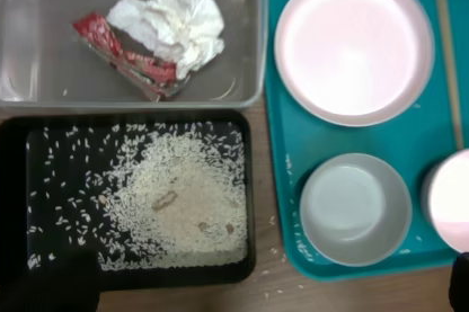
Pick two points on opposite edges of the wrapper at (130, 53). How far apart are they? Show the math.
Actual size ≈ 11.9 cm
Edges: (87, 15), (173, 91)
Size in pixels = √((173 - 87)² + (91 - 15)²) = 115 px
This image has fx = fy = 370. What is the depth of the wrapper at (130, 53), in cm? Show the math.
Distance = focal length · actual size / size in pixels = 370 · 11.9 / 115 = 38.3 cm
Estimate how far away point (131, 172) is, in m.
0.420
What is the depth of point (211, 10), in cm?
39.4
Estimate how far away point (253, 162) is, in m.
0.432
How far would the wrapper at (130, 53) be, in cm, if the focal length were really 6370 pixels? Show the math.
Distance = focal length · actual size / size in pixels = 6370 · 11.9 / 115 = 659.2 cm
